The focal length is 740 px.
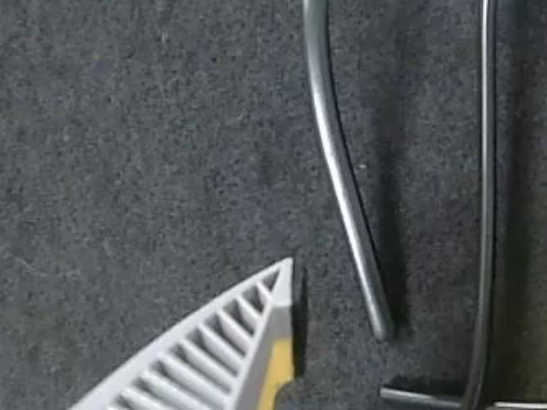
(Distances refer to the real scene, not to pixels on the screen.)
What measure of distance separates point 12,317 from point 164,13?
8.4 centimetres

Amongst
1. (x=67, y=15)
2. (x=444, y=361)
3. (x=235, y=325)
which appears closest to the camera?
(x=235, y=325)

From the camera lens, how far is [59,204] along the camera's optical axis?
0.193 meters

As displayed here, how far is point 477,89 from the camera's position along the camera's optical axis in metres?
0.148

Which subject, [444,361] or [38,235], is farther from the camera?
[38,235]

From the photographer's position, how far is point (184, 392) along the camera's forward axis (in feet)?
0.325

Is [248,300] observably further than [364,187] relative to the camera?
No

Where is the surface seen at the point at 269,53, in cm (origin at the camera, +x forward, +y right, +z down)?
(17.2, -0.1, -3.5)

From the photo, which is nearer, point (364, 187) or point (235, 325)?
point (235, 325)

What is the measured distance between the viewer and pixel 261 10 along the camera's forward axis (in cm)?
17.4

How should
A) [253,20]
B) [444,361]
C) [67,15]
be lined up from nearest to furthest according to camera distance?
[444,361]
[253,20]
[67,15]

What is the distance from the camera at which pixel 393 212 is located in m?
0.152

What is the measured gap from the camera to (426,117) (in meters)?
0.152

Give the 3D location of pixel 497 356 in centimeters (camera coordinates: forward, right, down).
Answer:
(13.9, 4.3, 2.9)

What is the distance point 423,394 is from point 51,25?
135 mm

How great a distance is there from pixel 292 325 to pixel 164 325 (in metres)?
0.062

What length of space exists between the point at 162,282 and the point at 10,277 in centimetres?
4.5

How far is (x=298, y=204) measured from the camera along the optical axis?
163mm

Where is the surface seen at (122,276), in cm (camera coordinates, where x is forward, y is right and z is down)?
(18.1, -3.6, 1.7)

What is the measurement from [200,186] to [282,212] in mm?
23

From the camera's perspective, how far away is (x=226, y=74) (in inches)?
6.93

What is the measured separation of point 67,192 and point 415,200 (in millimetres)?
90

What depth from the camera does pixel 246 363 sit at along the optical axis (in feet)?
0.344
